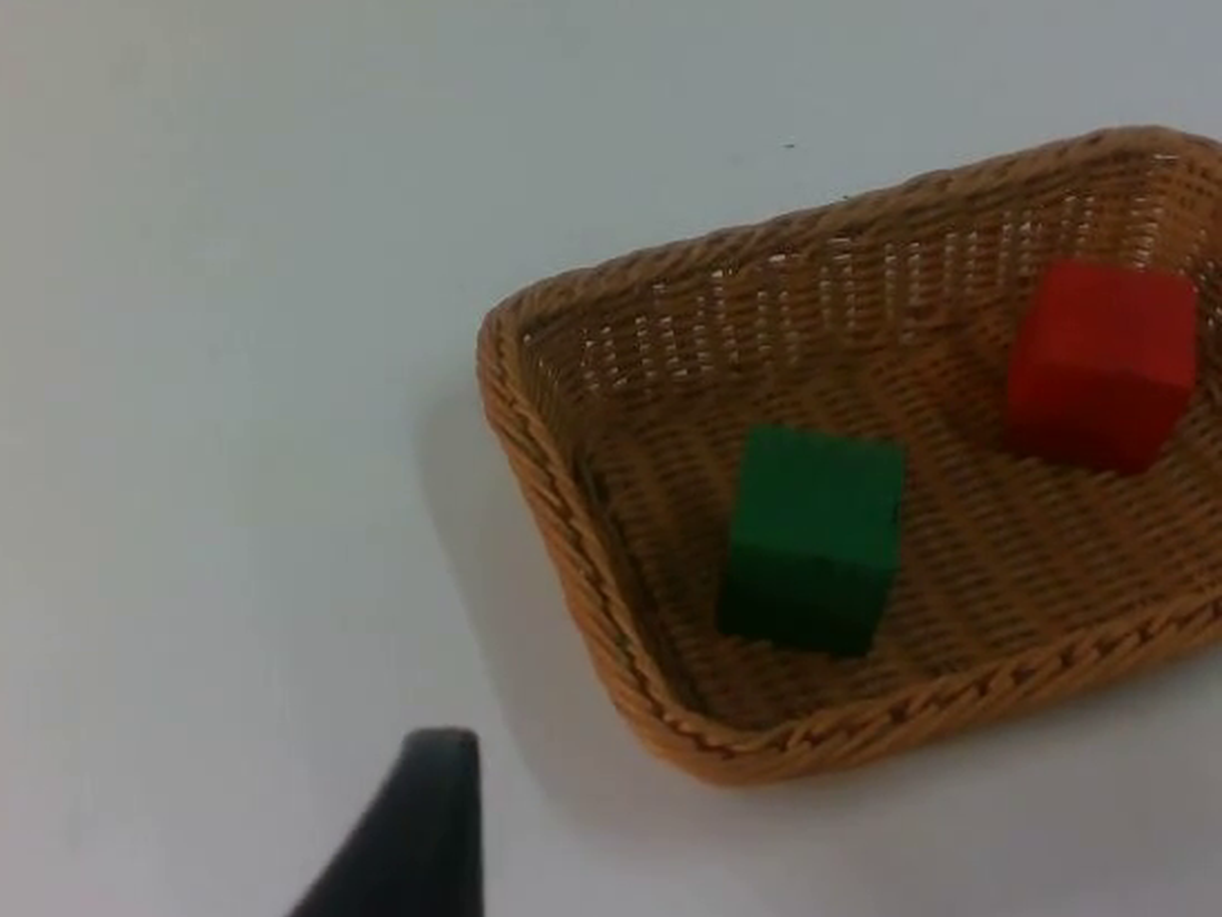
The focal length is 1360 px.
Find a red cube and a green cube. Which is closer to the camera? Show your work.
Red cube: pixel (1104, 351), depth ≈ 44.6 cm
Green cube: pixel (812, 563), depth ≈ 39.9 cm
Compare the depths: 39.9 < 44.6
Closer: green cube
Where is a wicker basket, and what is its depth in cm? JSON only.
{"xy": [852, 317], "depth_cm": 50.6}
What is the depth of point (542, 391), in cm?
45.9
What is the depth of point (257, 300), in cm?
55.7
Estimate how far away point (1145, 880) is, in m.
0.396
